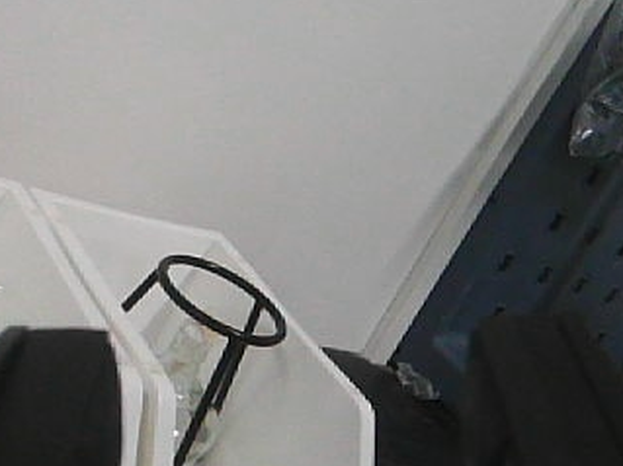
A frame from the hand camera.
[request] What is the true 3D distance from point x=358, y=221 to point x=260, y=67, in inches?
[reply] 7.8 in
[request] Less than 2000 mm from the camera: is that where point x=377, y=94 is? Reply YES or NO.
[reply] YES
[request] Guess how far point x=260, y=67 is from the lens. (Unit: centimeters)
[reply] 72.6 cm
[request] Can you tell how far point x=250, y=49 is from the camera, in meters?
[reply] 0.712 m
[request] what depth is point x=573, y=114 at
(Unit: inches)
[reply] 33.1 in
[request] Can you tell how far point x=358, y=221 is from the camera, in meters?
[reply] 0.866 m
